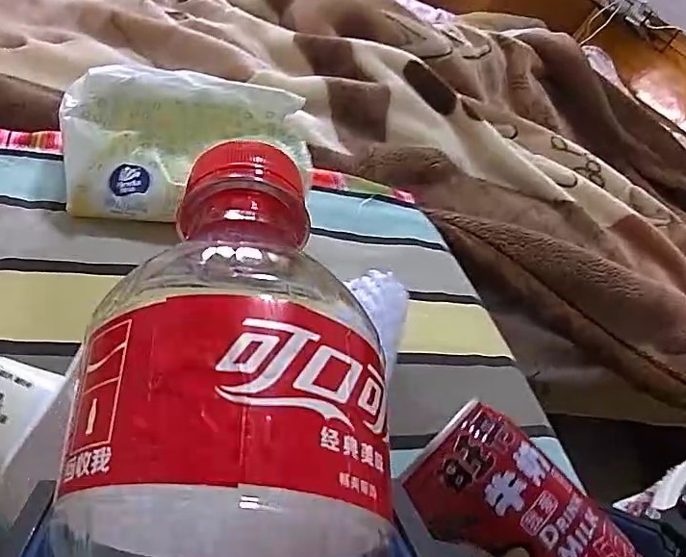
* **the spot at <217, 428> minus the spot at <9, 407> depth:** -5 cm
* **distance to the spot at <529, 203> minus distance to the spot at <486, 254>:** 18 cm
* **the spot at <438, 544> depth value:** 9 cm
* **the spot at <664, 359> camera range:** 68 cm
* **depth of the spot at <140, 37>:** 63 cm
